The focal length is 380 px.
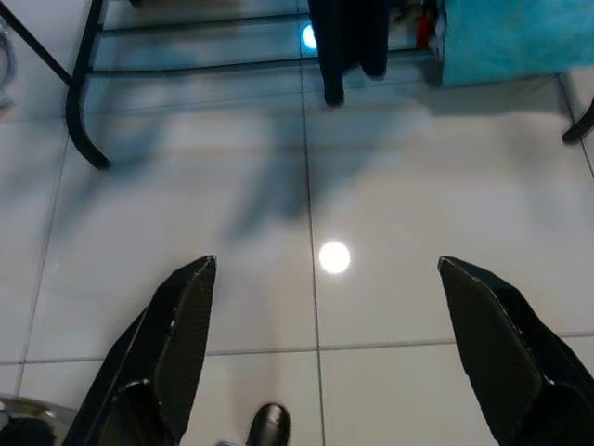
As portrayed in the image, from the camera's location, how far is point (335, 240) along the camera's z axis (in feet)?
2.425

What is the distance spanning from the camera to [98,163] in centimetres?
83.7

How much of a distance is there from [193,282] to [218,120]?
818 mm

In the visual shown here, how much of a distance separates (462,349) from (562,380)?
0.110 ft

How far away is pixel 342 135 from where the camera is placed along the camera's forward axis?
82.8cm

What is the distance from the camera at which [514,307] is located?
0.081m

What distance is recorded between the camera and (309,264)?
28.48 inches

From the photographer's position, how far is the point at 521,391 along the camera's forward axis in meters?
0.072

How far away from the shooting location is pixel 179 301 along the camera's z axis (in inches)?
3.25

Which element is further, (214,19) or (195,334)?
(214,19)

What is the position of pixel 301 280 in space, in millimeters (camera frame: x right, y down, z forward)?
(9, 117, 713)

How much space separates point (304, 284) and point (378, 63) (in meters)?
0.412

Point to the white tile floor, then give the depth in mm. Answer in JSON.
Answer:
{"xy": [306, 187], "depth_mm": 792}

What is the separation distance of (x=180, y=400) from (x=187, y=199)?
76.4 centimetres

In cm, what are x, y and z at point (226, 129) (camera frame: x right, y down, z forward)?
(-15.6, -19.9, 85.1)

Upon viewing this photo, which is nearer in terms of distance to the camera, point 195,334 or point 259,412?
point 195,334

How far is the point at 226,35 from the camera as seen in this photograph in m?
0.932
